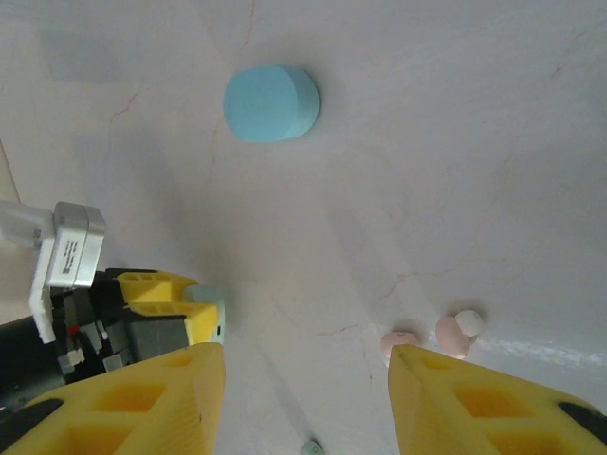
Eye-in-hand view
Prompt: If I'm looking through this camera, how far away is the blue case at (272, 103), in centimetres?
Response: Roughly 19.9cm

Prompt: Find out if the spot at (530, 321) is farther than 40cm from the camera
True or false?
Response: False

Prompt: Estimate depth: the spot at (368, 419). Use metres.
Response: Roughly 0.249m

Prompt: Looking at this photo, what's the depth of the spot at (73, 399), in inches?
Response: Roughly 2.5in

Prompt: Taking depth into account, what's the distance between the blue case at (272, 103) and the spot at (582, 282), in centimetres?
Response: Roughly 16.5cm

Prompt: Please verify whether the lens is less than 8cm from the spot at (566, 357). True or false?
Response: False

